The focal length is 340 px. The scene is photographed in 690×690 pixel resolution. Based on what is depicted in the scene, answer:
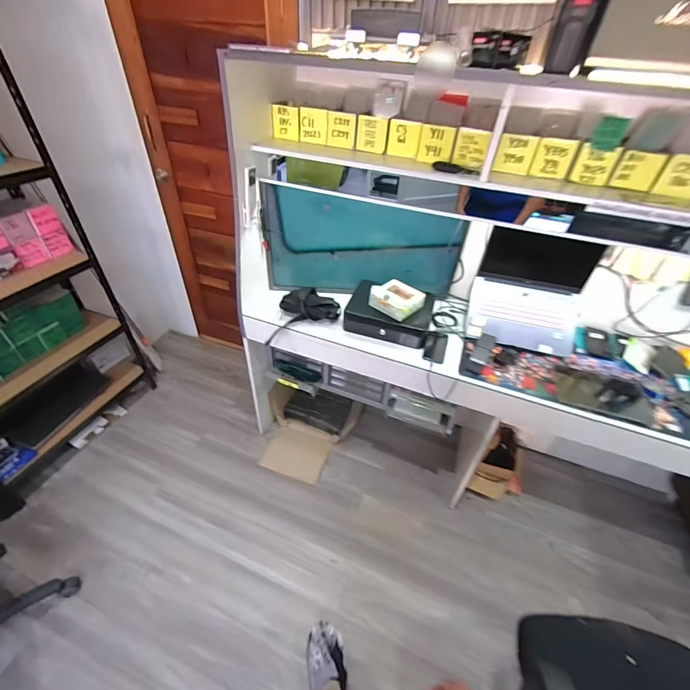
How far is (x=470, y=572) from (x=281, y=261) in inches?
57.07

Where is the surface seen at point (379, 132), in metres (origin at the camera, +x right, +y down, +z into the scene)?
(0.102, -0.620, 0.997)

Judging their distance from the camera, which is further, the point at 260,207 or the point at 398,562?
the point at 398,562

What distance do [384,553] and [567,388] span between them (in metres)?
1.004

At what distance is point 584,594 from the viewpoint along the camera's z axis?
134.7 centimetres

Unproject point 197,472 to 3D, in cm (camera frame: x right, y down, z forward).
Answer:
(-68.0, 58.8, 157.1)

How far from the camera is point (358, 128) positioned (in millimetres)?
1014

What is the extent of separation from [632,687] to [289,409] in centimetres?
145.4

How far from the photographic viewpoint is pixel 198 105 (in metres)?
1.412

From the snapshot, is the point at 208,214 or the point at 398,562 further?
the point at 208,214

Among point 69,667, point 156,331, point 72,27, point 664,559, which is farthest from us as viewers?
point 156,331

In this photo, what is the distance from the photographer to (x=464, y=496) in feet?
4.985

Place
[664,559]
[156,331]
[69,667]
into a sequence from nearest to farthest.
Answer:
1. [69,667]
2. [664,559]
3. [156,331]

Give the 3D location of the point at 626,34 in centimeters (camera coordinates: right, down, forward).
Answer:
(65.8, -72.4, 79.8)

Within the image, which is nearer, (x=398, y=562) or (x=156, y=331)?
(x=398, y=562)

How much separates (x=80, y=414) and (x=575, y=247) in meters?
2.118

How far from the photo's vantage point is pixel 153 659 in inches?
42.92

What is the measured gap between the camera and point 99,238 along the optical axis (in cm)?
176.6

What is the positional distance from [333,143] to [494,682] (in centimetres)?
177.8

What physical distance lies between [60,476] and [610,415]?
2082 mm

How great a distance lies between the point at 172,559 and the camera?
1309 millimetres

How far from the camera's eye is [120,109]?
1502 millimetres

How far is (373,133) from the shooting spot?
3.304ft
